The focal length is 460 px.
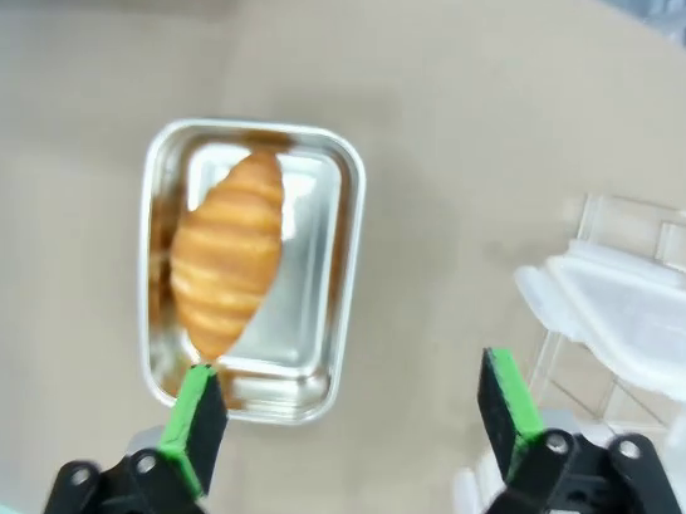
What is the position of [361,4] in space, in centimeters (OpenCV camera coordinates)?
(1.1, -18.7, 30.3)

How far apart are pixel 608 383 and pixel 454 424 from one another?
0.500 ft

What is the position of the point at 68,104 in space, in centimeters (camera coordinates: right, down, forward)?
(-21.9, -12.1, 30.4)

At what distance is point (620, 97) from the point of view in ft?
1.053

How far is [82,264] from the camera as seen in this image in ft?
1.053

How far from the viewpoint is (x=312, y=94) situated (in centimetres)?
31.1

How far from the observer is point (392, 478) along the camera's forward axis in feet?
1.167

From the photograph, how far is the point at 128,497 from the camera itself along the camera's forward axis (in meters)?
0.084

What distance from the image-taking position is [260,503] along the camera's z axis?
0.353m

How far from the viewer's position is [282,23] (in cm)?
30.3

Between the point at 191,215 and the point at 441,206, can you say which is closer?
the point at 191,215

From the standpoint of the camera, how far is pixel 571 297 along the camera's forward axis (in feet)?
0.720

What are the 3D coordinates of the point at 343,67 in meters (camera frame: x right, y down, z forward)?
(-0.001, -0.136, 0.309)

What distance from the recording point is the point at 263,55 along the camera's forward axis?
306mm

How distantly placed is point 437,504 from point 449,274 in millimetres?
211

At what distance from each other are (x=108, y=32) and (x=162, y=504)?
349mm

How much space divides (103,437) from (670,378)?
414mm

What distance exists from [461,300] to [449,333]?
0.089 feet

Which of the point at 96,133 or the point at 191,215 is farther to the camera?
the point at 96,133

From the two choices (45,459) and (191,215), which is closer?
(191,215)

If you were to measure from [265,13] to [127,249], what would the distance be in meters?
0.203
